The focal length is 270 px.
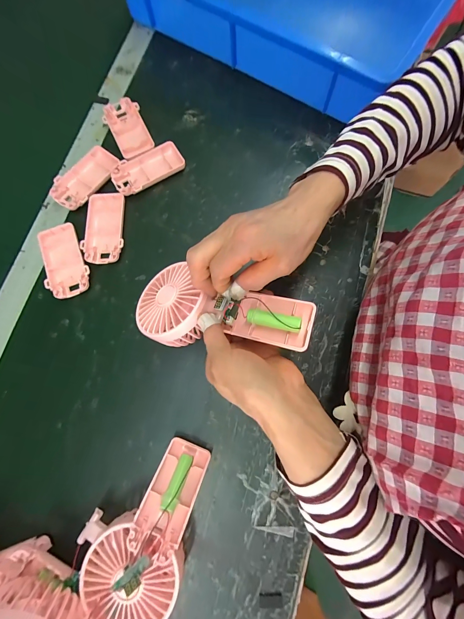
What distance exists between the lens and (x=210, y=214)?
356 mm

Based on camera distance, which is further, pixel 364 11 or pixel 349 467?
pixel 364 11

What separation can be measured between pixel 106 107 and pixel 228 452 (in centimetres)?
48.8

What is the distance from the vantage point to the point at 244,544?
0.28 m

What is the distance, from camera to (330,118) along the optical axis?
37.7 centimetres

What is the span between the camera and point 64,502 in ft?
0.96

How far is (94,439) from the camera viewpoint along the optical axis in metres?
0.30

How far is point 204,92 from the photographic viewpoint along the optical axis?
0.39 m

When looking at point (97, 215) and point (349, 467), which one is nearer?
point (349, 467)

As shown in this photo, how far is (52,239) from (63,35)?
1.578 feet

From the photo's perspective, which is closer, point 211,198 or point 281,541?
point 281,541

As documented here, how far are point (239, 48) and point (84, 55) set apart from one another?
0.41 meters

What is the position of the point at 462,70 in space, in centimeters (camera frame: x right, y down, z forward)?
(19.3, -20.0, 22.5)

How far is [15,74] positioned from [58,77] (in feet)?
0.25

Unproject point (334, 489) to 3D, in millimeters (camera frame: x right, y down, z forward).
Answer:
(76, 133, 199)

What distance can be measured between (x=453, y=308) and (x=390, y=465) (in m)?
0.11

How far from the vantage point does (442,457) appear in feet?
0.51

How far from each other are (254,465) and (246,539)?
6.9 centimetres

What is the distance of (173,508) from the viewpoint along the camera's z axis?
250mm

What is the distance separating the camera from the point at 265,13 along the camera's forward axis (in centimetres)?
62.4

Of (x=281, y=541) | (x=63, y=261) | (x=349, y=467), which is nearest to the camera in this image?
(x=349, y=467)

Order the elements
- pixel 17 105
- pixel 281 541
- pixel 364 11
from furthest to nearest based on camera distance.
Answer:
pixel 17 105 > pixel 364 11 > pixel 281 541

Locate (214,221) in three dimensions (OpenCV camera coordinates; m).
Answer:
(-0.023, -0.116, 0.355)
